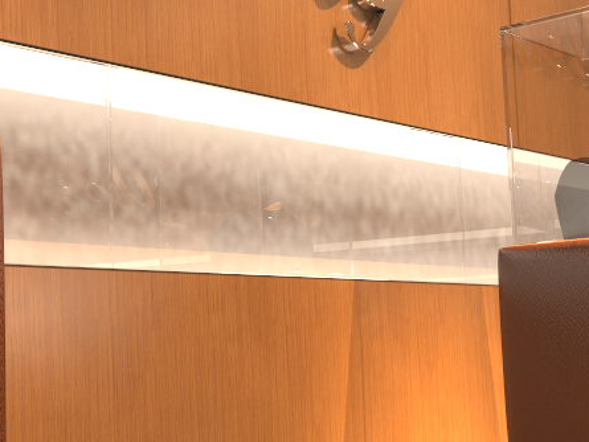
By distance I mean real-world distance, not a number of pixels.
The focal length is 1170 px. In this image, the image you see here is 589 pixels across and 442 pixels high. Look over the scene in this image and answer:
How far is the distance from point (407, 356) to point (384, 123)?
0.59 m

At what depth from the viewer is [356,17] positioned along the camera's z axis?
2910 mm

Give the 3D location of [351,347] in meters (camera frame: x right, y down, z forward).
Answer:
(0.13, 0.30, 2.76)

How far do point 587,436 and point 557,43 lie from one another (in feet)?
2.78

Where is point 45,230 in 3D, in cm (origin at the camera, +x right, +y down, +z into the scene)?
(-45, 2, 212)

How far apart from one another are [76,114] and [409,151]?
1.09 meters

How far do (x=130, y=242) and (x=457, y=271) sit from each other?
3.79ft

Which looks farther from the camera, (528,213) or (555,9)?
(555,9)

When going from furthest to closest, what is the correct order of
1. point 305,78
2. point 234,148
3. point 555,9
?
1. point 555,9
2. point 305,78
3. point 234,148

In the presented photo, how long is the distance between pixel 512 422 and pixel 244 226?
2.37ft

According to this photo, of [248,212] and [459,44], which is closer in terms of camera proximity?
[248,212]

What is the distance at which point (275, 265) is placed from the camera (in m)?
2.59

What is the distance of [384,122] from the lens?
296 centimetres

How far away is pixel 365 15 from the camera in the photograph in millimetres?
2940

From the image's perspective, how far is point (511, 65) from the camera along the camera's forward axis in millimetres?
2662

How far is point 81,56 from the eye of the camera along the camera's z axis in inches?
87.8

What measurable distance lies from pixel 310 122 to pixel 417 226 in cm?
47

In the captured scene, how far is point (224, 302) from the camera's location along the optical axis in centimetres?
245

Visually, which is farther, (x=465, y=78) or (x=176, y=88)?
(x=465, y=78)

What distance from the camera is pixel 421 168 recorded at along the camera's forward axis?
10.1 feet

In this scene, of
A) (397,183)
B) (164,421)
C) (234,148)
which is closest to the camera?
(164,421)

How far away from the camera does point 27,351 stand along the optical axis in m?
2.06

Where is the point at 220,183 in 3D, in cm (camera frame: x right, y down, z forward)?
(-16, -8, 249)
